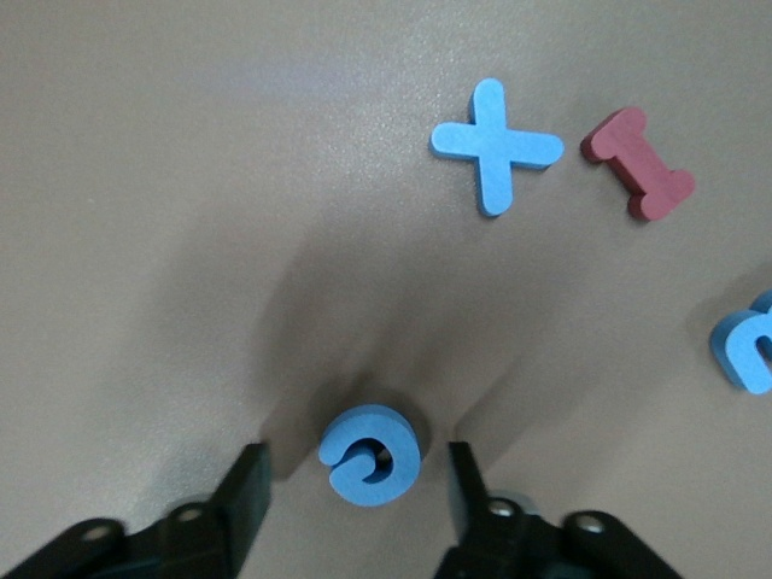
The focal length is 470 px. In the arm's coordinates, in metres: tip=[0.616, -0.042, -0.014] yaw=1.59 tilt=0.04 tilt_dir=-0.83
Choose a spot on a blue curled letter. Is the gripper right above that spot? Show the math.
Blue curled letter: at (370, 454)
Where the gripper would land: (357, 461)
Error right in the picture ≈ 0.006 m
Error up in the picture ≈ 0.008 m
Picture right, in the arm's axes = (cos(yaw), sin(yaw)) = (cos(1.59), sin(1.59)) = (-0.019, 1.000)
Picture up, in the arm's axes = (-sin(yaw), cos(yaw)) = (-1.000, -0.019)
Move = error right × picture right + error up × picture up = 0.006 × (-0.019, 1.000) + 0.008 × (-1.000, -0.019) = (-0.008, 0.006) m
Target = tip + move = (0.616, -0.042) + (-0.008, 0.006) = (0.608, -0.036) m
Length of the move = √((-0.008)² + 0.006²) = 0.010 m
Lined up (within 0.02 m)? 0.010 < 0.02, so yes
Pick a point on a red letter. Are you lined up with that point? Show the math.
Red letter: at (638, 163)
Where the gripper would land: (357, 461)
Error right in the picture ≈ 0.085 m
Error up in the picture ≈ 0.098 m
Picture right, in the arm's axes = (cos(yaw), sin(yaw)) = (cos(1.59), sin(1.59)) = (-0.019, 1.000)
Picture up, in the arm's axes = (-sin(yaw), cos(yaw)) = (-1.000, -0.019)
Move = error right × picture right + error up × picture up = 0.085 × (-0.019, 1.000) + 0.098 × (-1.000, -0.019) = (-0.100, 0.083) m
Target = tip + move = (0.616, -0.042) + (-0.100, 0.083) = (0.516, 0.041) m
Length of the move = √((-0.100)² + 0.083²) = 0.130 m
Lined up (within 0.02 m)? 0.130 ≥ 0.02, so no
